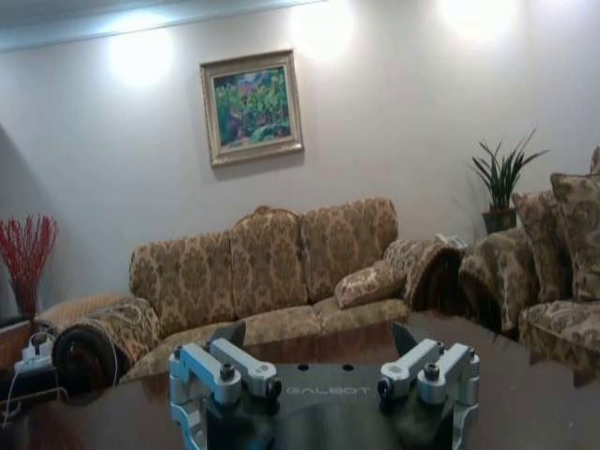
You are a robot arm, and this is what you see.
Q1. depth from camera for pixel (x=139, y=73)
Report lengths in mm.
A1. 2573 mm

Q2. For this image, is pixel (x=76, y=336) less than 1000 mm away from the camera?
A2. no

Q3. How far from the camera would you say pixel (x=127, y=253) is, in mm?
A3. 2544 mm

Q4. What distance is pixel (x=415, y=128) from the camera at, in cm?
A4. 274.6 cm

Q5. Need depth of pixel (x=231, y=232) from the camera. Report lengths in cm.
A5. 237.5 cm

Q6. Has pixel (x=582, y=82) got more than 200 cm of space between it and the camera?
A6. yes

